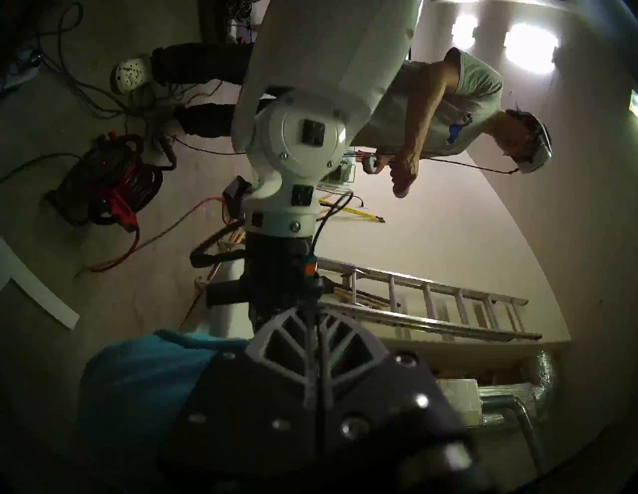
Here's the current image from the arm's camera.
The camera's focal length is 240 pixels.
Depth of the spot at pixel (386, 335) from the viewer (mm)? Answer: 1816 mm
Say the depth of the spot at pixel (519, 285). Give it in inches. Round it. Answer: 82 in
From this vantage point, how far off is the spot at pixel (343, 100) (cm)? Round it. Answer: 19 cm
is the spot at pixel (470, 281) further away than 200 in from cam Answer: no
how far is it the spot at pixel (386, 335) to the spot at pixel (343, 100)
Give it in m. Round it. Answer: 1.90 m
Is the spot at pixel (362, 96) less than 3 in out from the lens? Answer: no
